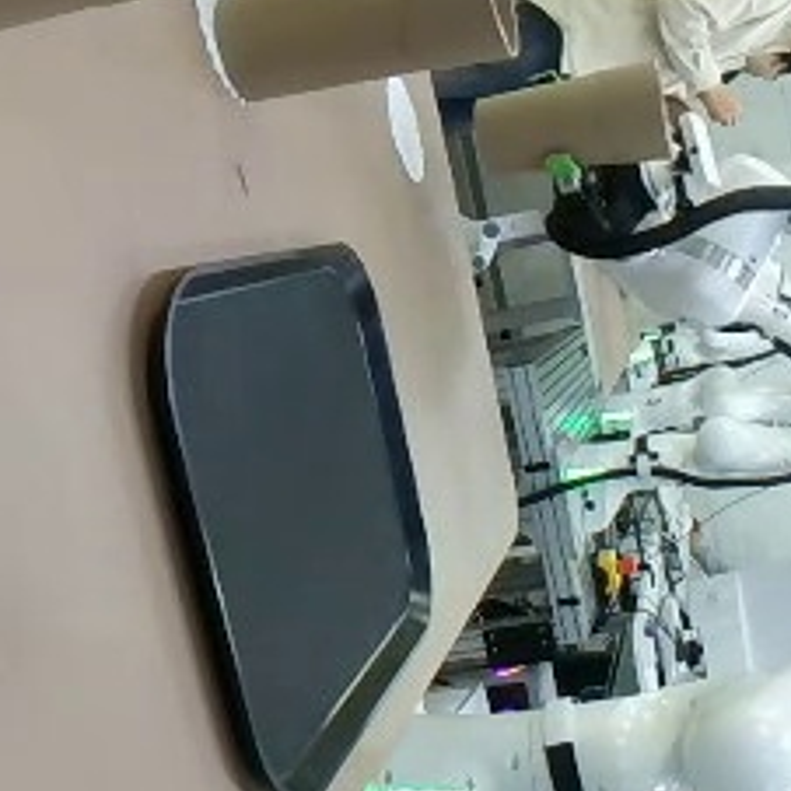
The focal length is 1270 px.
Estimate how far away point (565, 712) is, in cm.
109.8
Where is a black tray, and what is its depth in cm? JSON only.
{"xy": [271, 372], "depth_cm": 69.5}
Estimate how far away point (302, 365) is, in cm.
74.0
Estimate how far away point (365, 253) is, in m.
0.935
